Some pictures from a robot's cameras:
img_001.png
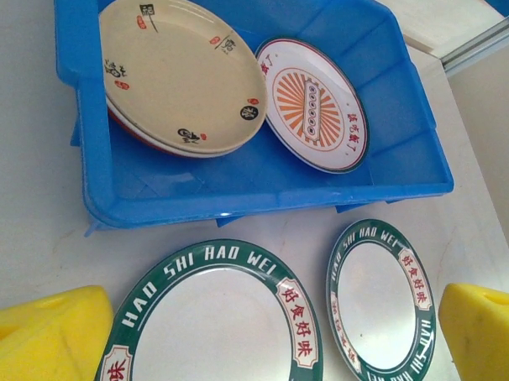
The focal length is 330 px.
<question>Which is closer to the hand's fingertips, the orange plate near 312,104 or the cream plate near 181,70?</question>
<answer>The cream plate.</answer>
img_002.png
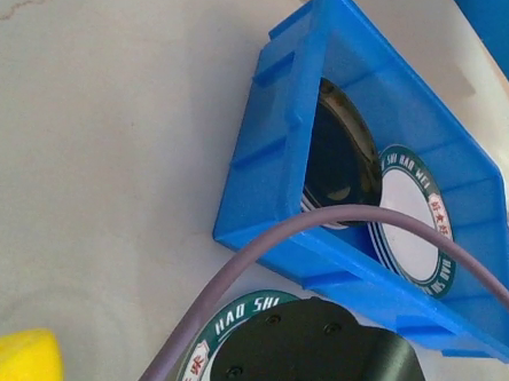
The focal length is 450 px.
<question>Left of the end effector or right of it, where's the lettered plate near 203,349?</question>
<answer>Left.</answer>
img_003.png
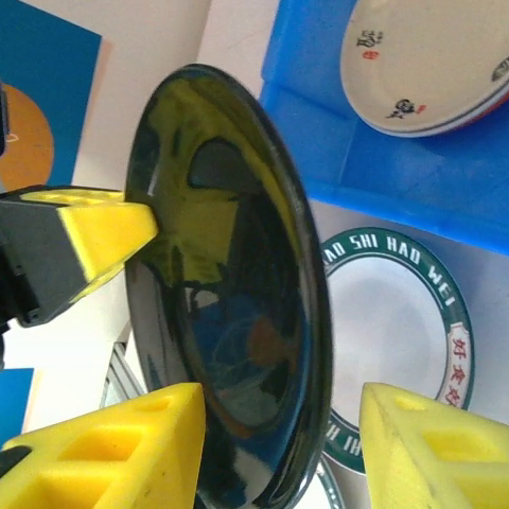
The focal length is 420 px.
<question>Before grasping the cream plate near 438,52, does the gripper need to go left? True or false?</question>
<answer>False.</answer>
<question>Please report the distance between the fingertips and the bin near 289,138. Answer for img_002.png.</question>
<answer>9 inches.</answer>
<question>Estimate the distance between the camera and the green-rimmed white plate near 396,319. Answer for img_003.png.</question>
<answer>12 inches.</answer>
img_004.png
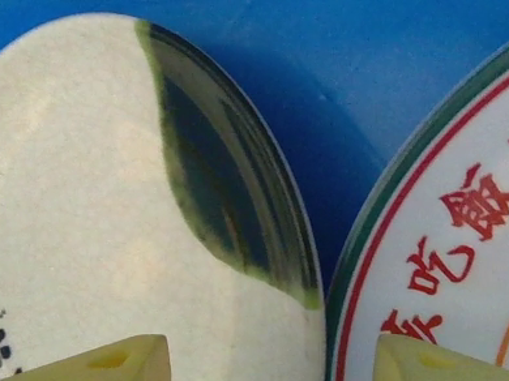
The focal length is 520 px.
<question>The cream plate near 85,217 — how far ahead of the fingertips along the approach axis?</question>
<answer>2 inches.</answer>
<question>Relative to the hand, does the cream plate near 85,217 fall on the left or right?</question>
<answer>Left.</answer>
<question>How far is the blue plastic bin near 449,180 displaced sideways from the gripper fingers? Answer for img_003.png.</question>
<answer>5 inches right.</answer>
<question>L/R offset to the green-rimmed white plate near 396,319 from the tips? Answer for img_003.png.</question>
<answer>3 inches right.</answer>
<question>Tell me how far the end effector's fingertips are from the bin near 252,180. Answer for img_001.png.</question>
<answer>9 inches.</answer>
